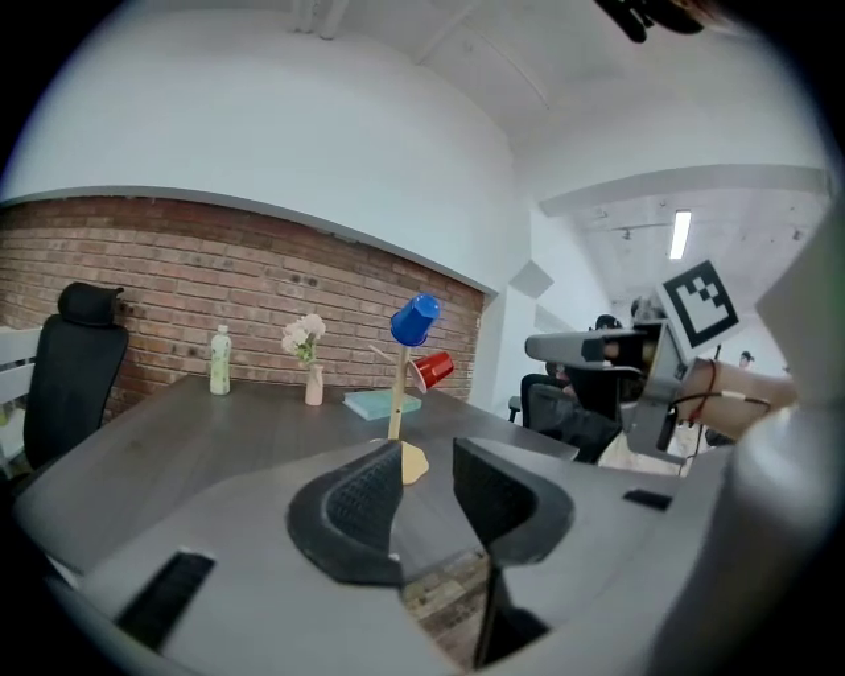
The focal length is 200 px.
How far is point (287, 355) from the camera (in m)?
0.739
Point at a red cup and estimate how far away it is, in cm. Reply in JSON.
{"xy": [429, 370], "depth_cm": 37.8}
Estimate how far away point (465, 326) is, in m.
1.292
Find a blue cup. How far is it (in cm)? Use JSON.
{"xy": [412, 322], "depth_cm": 30.9}
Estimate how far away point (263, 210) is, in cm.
57.1
